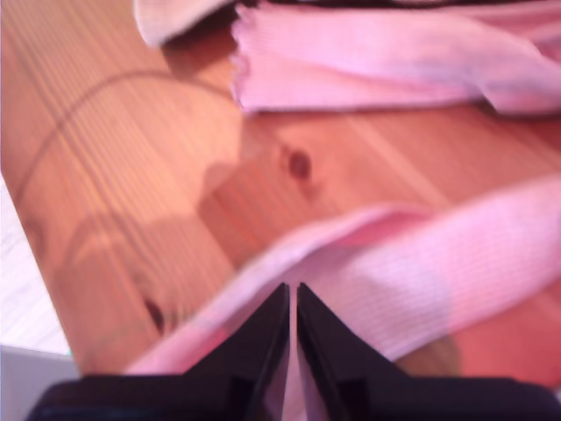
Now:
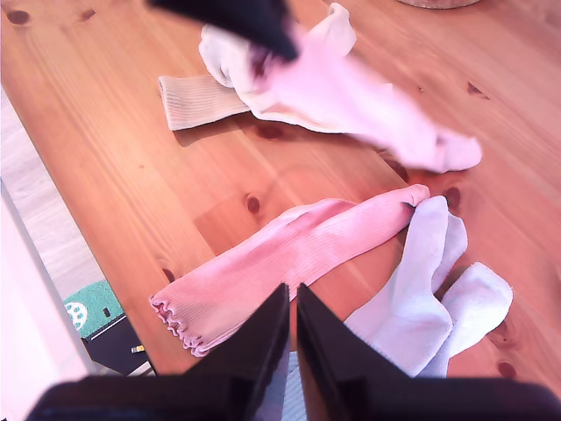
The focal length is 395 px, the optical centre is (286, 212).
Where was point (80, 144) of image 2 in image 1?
[33, 100]
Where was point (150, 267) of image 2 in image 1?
[123, 297]
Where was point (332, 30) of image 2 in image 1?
out of view
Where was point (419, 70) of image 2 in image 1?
out of view
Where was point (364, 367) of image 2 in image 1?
on the gripper
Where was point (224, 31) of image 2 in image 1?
out of view
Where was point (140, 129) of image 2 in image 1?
[114, 62]
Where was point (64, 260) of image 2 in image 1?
hidden
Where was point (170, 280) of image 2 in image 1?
[156, 321]
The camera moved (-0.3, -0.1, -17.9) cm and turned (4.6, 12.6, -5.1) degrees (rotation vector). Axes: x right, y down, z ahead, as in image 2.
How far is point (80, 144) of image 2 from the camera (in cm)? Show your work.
In image 1: (33, 100)
Lens distortion: small
Without the rotation = (33, 100) rotated by (-4.6, -12.6, 5.1) degrees = (-91, 86)
Shift in x = -91 - 80 = -171 px
Pixels from centre = -91 - 286 = -377 px
Depth = (focal length · move right - pixels from centre · move ahead) / shift = (395 · (-0.3) - (-377) · (-17.9)) / (-171) = (-118.5 - 6748.3) / (-171) = -6866.8 / (-171) = 40.2 cm
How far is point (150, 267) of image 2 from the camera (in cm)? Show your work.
In image 1: (123, 297)
Lens distortion: small
Without the rotation = (123, 297) rotated by (-4.6, -12.6, 5.1) degrees = (-6, 323)
Shift in x = -6 - 150 = -156 px
Pixels from centre = -6 - 286 = -292 px
Depth = (focal length · move right - pixels from centre · move ahead) / shift = (395 · (-0.3) - (-292) · (-17.9)) / (-156) = (-118.5 - 5226.8) / (-156) = -5345.3 / (-156) = 34.3 cm
